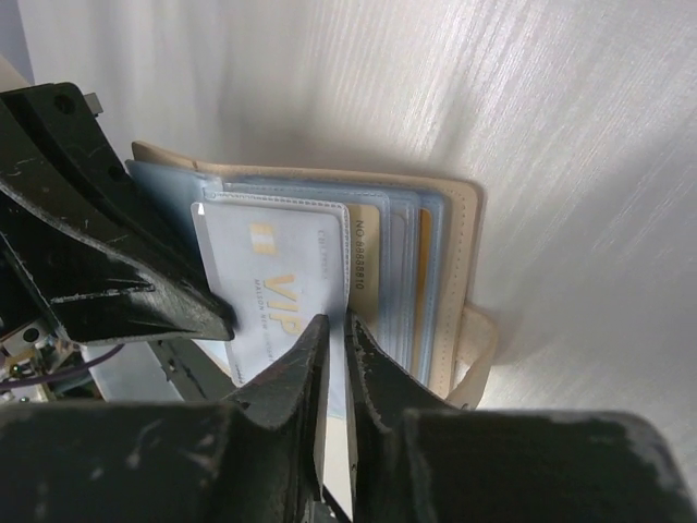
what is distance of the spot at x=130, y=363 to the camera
557 millimetres
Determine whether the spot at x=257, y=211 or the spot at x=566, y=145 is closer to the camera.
The spot at x=566, y=145
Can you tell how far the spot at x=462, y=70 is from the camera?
119 millimetres
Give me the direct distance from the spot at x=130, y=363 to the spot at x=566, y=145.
588 millimetres
